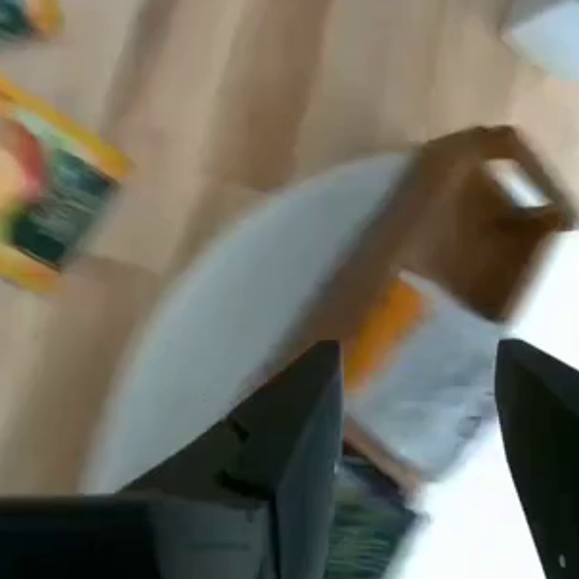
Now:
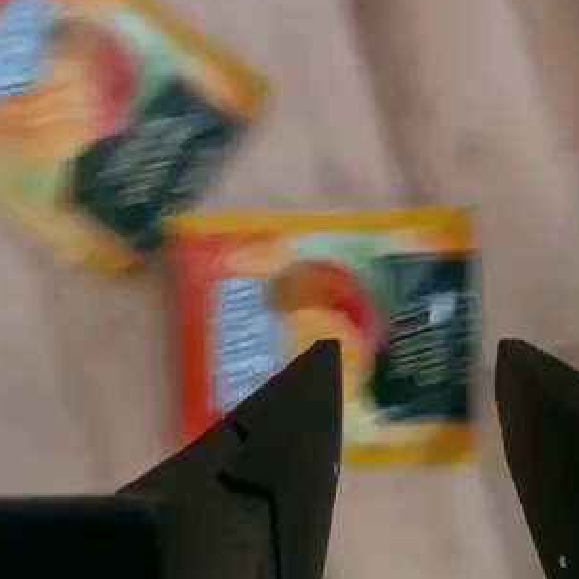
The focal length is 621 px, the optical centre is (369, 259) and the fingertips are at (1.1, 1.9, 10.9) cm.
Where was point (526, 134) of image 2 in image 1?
[187, 149]
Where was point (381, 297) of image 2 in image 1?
[52, 170]
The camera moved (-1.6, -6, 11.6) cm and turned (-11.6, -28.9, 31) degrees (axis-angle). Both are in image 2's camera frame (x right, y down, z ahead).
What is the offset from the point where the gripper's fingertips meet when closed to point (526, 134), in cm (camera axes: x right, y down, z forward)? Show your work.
Match in image 1: (187, 149)
Lens distortion: small
With the camera's turn undone = (187, 149) rotated by (11.6, 28.9, -31) degrees = (426, 52)
Parallax in x = 426 − 526 = -100 px
Pixels from centre = 426 − 369 = 57 px
Depth = (focal length × move right − pixels from centre × move ahead) ÷ parallax = (621 × (-1.6) − 57 × 11.6) ÷ (-100) = (-993.6 − 661.2) ÷ (-100) = -1654.8 ÷ (-100) = 16.5 cm
Right of the camera = (x − centre x) × depth ÷ focal length = (526 − 369) × 16.5 ÷ 621 = 4.2 cm
Down from the camera = (y − centre y) × depth ÷ focal length = (134 − 259) × 16.5 ÷ 621 = -3.3 cm
From the fingertips = (right, down, depth) − fingertips = (4.2, -3.3, 16.5) − (1.1, 1.9, 10.9) = (3.1, -5.2, 5.6) cm
Between the fingers? no
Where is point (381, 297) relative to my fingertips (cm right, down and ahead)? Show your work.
Match in image 1: (52, 170)
Lens distortion: small
With the camera's turn undone = (52, 170) rotated by (11.6, 28.9, -31) degrees = (341, 142)
Parallax in y = 142 − 297 = -155 px
Pixels from centre = 142 − 259 = -117 px
Depth = (focal length × move down − pixels from centre × move ahead) ÷ parallax = (621 × (-6) − (-117) × 11.6) ÷ (-155) = (-3726 − (-1357.2)) ÷ (-155) = -2368.8 ÷ (-155) = 15.3 cm
Right of the camera = (x − centre x) × depth ÷ focal length = (381 − 369) × 15.3 ÷ 621 = 0.3 cm
Down from the camera = (y − centre y) × depth ÷ focal length = (297 − 259) × 15.3 ÷ 621 = 0.9 cm
From the fingertips = (right, down, depth) − fingertips = (0.3, 0.9, 15.3) − (1.1, 1.9, 10.9) = (-0.8, -1.0, 4.4) cm
Between the fingers? no
